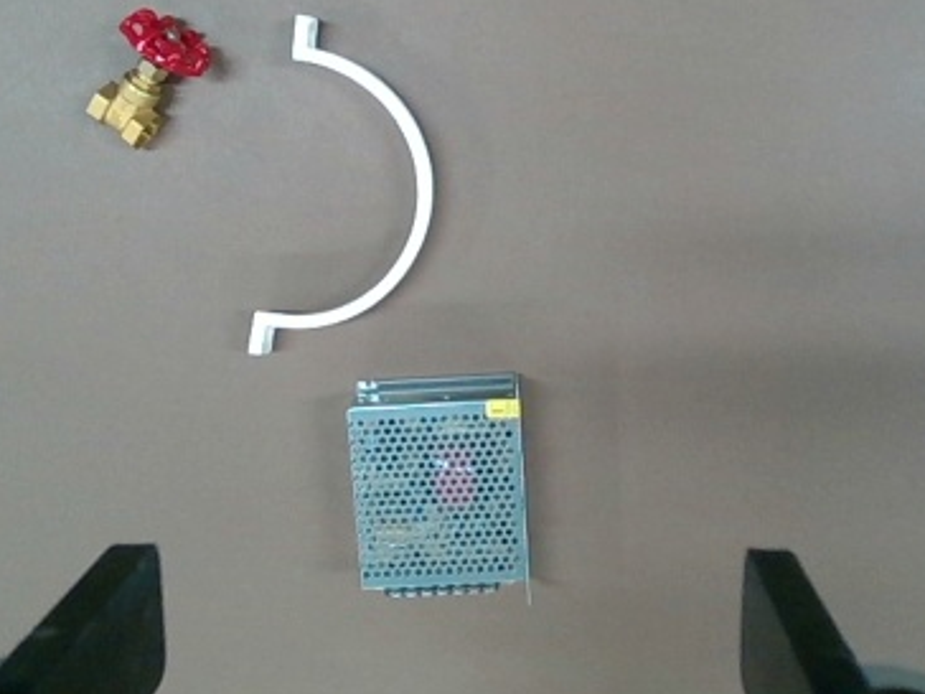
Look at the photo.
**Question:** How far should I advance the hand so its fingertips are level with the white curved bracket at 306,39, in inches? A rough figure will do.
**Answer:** 16 inches

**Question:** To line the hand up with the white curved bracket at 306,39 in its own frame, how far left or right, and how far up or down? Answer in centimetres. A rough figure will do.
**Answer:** 11 centimetres left, 13 centimetres up

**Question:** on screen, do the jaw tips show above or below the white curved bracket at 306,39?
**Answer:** below

